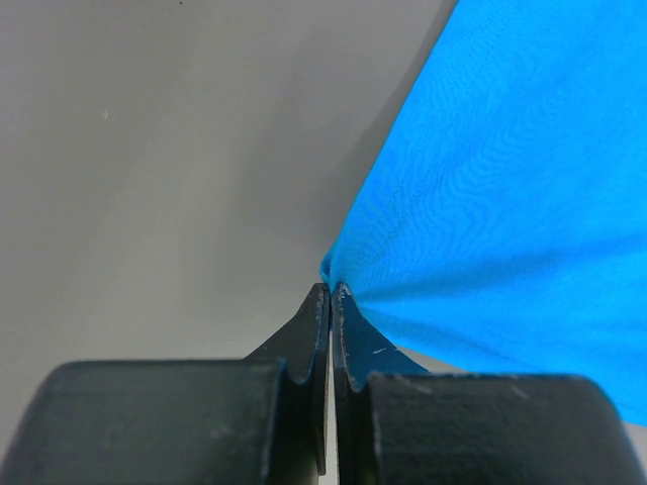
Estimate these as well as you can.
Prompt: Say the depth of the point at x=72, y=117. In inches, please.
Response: 5.7 in

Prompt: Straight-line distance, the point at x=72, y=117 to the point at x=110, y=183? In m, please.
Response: 0.027 m

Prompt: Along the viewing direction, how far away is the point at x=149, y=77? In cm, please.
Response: 14.4 cm

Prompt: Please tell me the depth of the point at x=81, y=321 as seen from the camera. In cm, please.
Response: 16.1 cm

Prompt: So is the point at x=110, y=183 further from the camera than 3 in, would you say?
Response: Yes

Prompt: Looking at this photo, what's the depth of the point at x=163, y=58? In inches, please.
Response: 5.6 in

